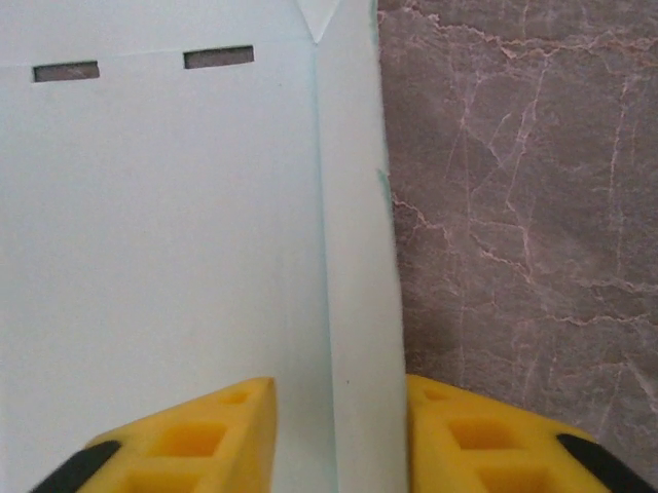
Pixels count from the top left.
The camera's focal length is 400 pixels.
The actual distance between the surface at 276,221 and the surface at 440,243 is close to 4.5 centimeters.
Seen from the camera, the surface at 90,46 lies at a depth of 11.4 centimeters.
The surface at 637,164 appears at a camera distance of 10.5 centimeters.
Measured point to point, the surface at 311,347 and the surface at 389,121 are 6.5 centimeters apart.
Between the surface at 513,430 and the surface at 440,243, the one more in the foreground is the surface at 513,430.
